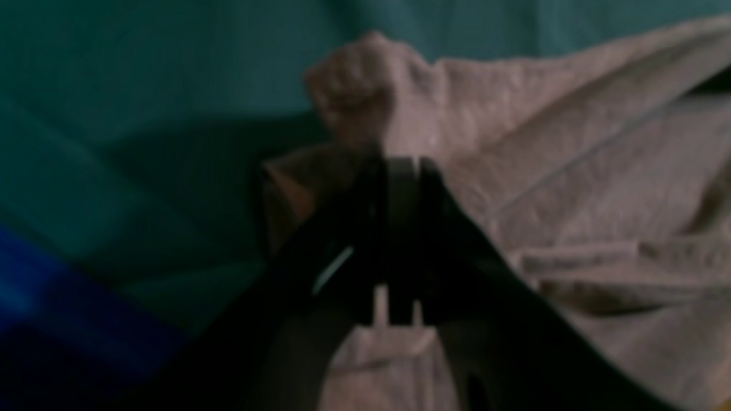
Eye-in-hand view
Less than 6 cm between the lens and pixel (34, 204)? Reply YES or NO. NO.
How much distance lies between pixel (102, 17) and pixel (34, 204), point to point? 6.4 cm.
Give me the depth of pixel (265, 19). 14.5 cm.
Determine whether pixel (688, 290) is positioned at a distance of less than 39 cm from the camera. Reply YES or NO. YES.
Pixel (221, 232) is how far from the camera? 14.8 cm.
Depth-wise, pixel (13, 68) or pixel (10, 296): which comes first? Pixel (10, 296).
